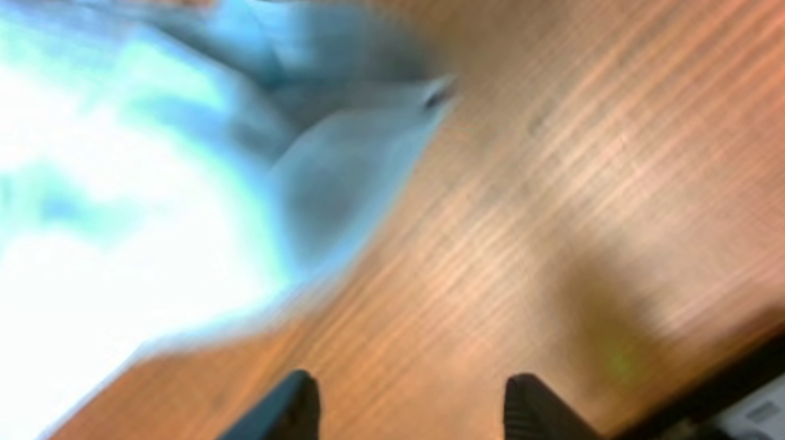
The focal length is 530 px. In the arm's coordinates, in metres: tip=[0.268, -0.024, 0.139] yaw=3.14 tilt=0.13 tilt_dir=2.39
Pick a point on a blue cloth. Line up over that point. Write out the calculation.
Blue cloth: pixel (160, 150)
Going straight down, the gripper lands at: (378, 121)
Gap right in the picture ≈ -0.090 m
Gap up in the picture ≈ -0.009 m
Picture right, in the arm's axes = (cos(yaw), sin(yaw)) = (cos(3.14), sin(3.14)) = (-1.000, 0.002)
Picture up, in the arm's axes = (-sin(yaw), cos(yaw)) = (-0.002, -1.000)
Move = gap right * picture right + gap up * picture up = -0.090 * (-1.000, 0.002) + (-0.009) * (-0.002, -1.000) = (0.090, 0.009) m
Goal = tip + move = (0.268, -0.024) + (0.090, 0.009) = (0.358, -0.015) m
Length of the move = sqrt(0.090^2 + 0.009^2) = 0.090 m
Lined up before the move (within 0.02 m)? 0.090 >= 0.02, so no
